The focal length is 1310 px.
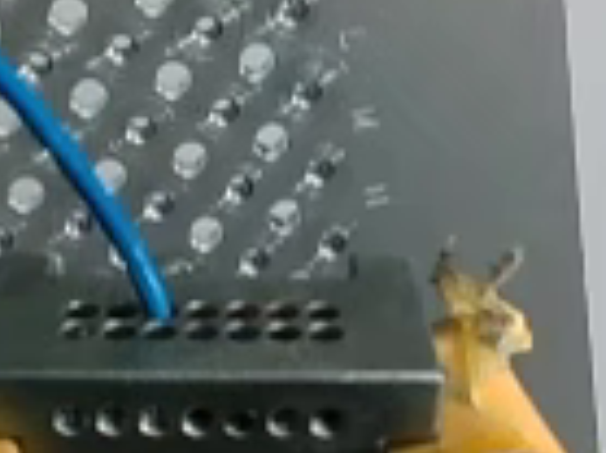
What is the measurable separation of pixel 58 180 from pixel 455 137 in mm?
105

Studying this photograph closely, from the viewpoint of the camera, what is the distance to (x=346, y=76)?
0.339 m

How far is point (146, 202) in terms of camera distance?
1.128 ft

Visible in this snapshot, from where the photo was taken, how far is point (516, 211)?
1.184 feet

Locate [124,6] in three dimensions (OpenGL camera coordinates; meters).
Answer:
(-0.044, 0.054, -0.323)

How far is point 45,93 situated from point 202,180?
46mm

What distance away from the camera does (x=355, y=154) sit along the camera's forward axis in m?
0.347

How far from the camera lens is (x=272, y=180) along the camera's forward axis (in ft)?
1.137

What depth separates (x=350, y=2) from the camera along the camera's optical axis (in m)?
0.332

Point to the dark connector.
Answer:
(194,368)

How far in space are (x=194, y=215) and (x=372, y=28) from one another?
6.7 centimetres

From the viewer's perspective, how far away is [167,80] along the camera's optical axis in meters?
0.334

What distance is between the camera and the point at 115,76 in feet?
1.082

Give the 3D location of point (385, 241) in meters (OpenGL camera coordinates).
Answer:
(0.022, -0.004, -0.358)
